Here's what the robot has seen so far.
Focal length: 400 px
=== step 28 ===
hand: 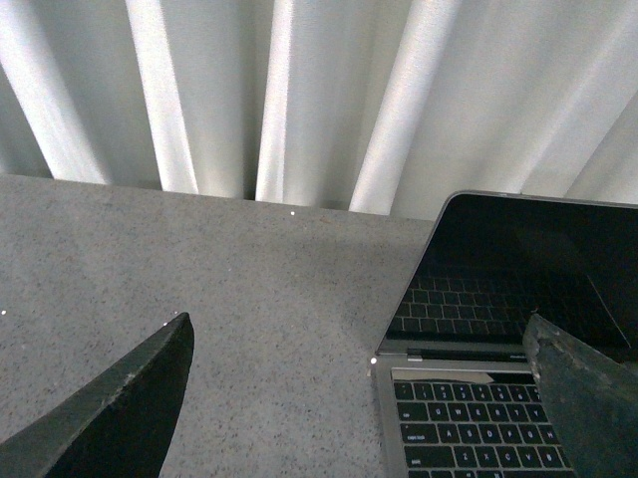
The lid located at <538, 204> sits 9.4 in from the camera.
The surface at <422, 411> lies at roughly 13.6 in from the camera.
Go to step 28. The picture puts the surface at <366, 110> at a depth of 19.0 in.
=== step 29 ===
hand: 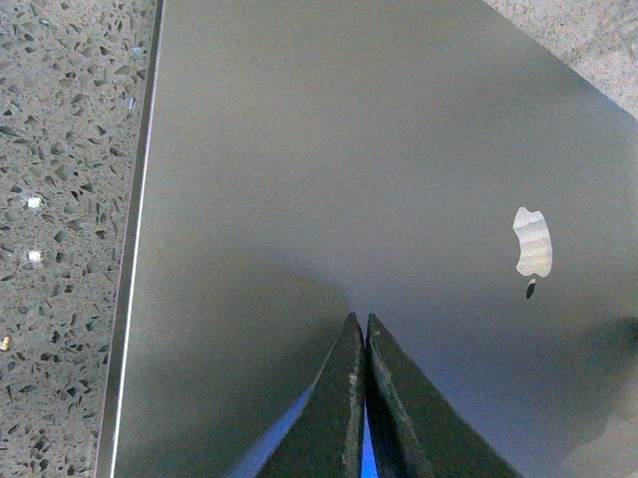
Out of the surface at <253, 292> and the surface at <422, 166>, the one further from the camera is the surface at <422, 166>.
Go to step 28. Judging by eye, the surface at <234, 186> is 21.1 in from the camera.
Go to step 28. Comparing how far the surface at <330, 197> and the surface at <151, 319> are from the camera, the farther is the surface at <330, 197>.
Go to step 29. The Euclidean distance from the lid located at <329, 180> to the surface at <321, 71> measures 1.1 in.
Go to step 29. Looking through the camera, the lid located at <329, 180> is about 4.1 in away.
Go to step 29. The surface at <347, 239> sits 4.1 in from the camera.
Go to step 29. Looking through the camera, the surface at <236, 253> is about 3.6 in away.
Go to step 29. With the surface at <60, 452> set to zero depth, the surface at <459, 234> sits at 1.6 in.
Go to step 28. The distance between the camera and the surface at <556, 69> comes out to 17.0 in.
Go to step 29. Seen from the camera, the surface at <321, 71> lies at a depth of 4.1 in.
